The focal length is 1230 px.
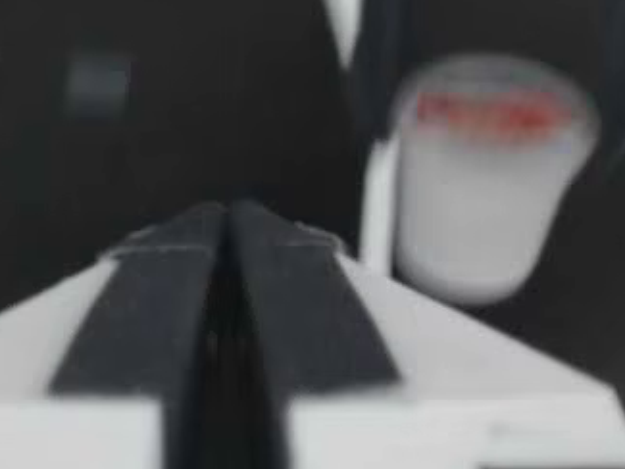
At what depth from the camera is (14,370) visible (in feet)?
0.237

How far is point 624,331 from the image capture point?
1.203ft

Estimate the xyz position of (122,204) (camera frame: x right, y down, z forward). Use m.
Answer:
(-0.060, -0.009, 0.383)

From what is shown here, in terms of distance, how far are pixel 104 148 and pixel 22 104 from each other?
33 millimetres

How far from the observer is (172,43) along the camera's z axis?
406 mm

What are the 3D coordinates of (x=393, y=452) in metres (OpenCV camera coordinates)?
(0.004, 0.011, 0.064)

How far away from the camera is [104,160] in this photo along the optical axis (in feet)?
1.277

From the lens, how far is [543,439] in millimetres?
66

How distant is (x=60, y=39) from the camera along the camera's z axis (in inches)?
15.98

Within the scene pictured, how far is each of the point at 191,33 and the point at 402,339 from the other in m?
0.340

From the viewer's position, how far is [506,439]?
0.065 m

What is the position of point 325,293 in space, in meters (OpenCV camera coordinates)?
(0.001, 0.004, 0.088)

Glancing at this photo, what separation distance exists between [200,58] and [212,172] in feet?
0.138

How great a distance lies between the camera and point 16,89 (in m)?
0.398

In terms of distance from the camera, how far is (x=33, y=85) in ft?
1.310
